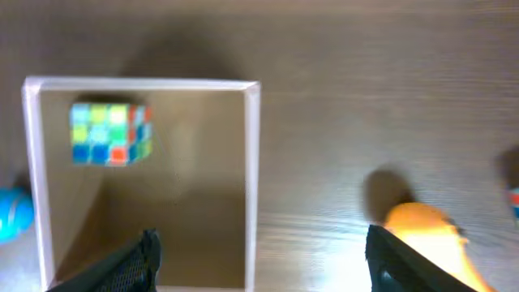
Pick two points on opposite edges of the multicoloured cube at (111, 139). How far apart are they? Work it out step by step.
Physical size ≈ 6.1 cm
Edges: (111, 104), (111, 165)
Size in pixels = 165 - 104 = 61 px
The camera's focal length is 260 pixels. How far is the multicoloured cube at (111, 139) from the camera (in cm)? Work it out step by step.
Distance = focal length × physical size / size in pixels = 260 × 6.1 / 61 = 26.0 cm
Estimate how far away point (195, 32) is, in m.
0.302
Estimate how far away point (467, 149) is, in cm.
31.0
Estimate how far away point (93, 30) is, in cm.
30.5
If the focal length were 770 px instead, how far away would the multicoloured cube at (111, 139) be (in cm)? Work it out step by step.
Distance = focal length × physical size / size in pixels = 770 × 6.1 / 61 = 77.0 cm
